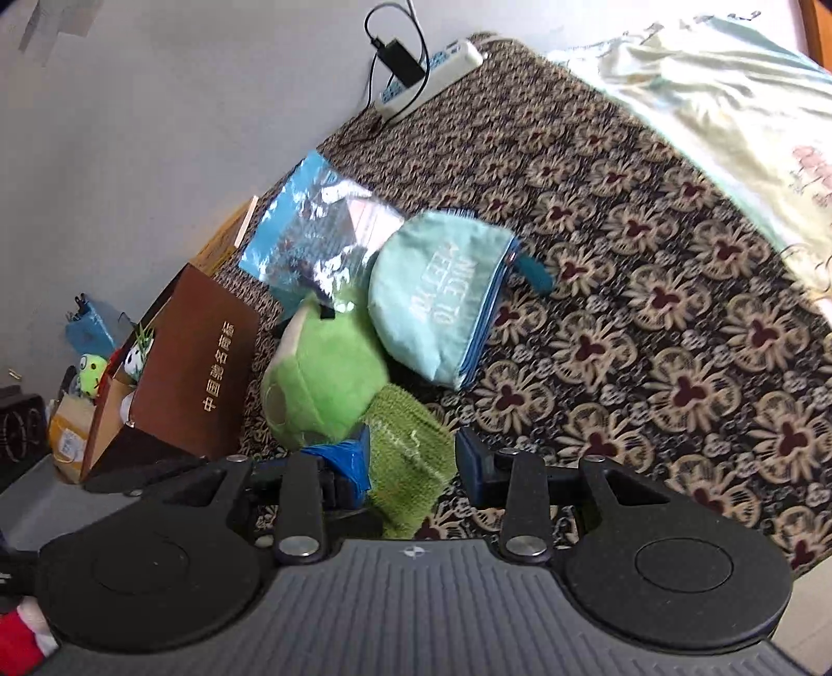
Please work out how wide the pale teal pouch at (437, 302) is.
A. 2.0 centimeters B. 3.9 centimeters C. 14.2 centimeters D. 7.4 centimeters
D
Check which of the brown box at (208, 375) and the pale teal pouch at (437, 302) is farther from the camera.
A. the brown box B. the pale teal pouch
A
How long would a straight line from the brown box at (208, 375) to the pale teal pouch at (437, 302) be?
A. 24.7 centimeters B. 106.8 centimeters C. 51.3 centimeters
A
